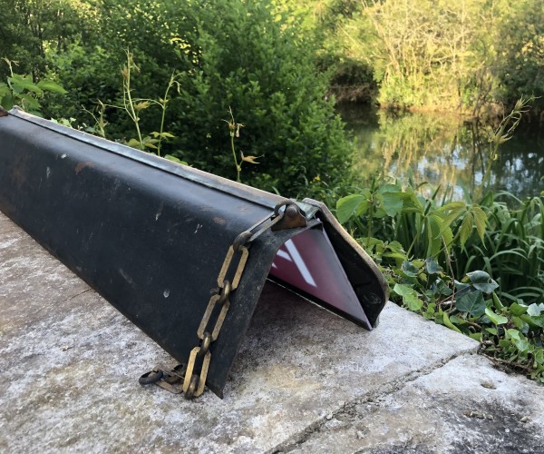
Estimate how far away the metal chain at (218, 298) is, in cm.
42.6
